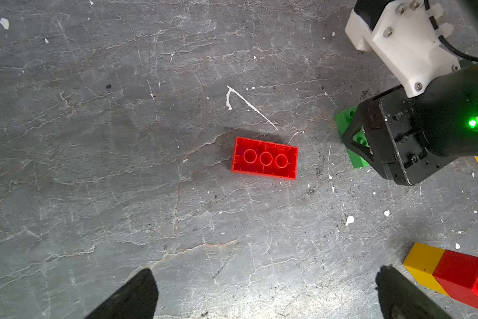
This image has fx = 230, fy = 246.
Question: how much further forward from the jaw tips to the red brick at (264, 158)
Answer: About 5.6in along the axis.

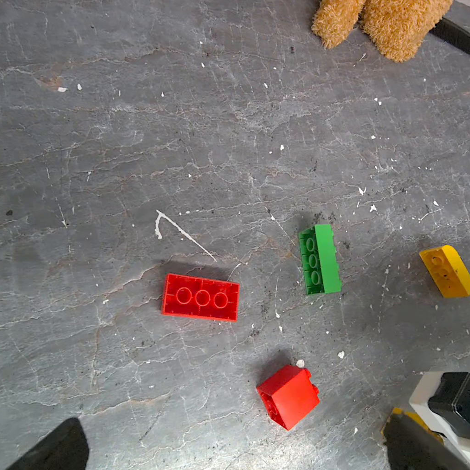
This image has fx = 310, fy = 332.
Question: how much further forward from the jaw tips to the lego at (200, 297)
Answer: About 6.5in along the axis.

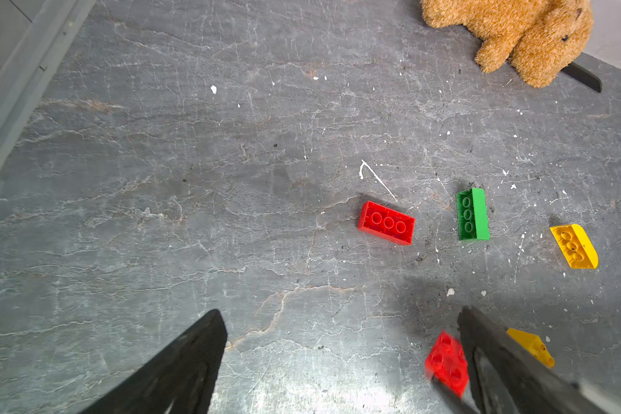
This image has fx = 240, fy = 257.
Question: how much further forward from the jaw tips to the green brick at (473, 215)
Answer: About 8.1in along the axis.

